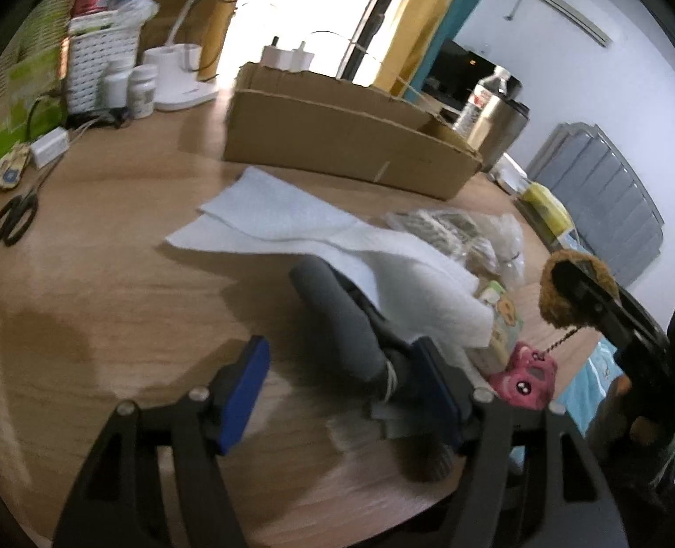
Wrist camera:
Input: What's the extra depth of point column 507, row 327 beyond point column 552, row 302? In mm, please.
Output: 35 millimeters
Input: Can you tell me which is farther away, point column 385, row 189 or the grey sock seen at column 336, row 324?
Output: point column 385, row 189
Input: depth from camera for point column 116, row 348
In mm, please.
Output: 94 millimeters
